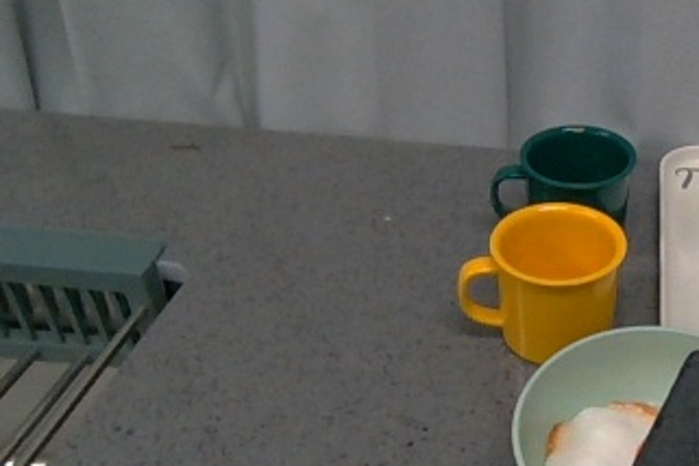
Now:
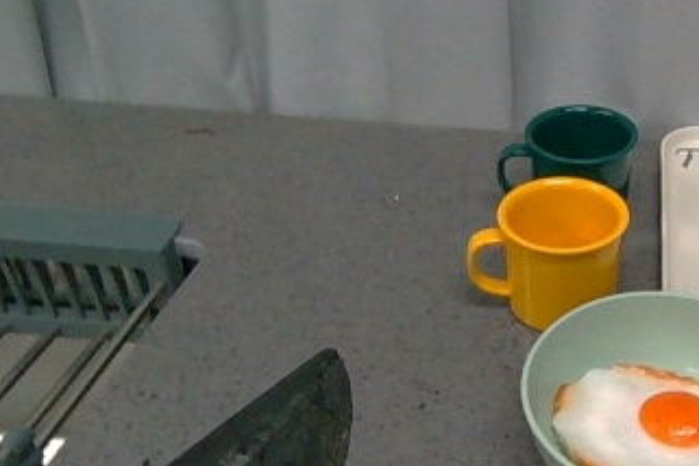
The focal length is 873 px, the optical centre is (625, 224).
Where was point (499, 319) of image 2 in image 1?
[491, 349]
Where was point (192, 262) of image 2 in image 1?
[175, 286]
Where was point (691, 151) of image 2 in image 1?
[691, 171]
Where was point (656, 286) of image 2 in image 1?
[654, 316]
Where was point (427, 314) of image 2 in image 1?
[417, 344]
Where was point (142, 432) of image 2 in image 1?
out of view
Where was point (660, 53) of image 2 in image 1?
[660, 70]
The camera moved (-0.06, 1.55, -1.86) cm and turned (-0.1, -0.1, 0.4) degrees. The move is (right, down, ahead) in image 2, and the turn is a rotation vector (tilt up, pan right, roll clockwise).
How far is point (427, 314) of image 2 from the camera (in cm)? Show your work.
In image 1: (417, 344)
Lens distortion: small
With the camera's turn undone = (417, 344) rotated by (0.1, 0.1, -0.4) degrees = (419, 344)
Shift in y = 344 - 314 = 30 px
Pixels from centre = 344 - 224 = 120 px
Depth = (focal length · move down - pixels from centre · move ahead) / shift = (873 · 1.55 - 120 · (-1.86)) / 30 = (1353.15 - (-223.2)) / 30 = 1576.35 / 30 = 52.5 cm
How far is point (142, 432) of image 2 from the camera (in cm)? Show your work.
In image 1: out of view, so can't triangulate
Depth ≈ 44.5 cm
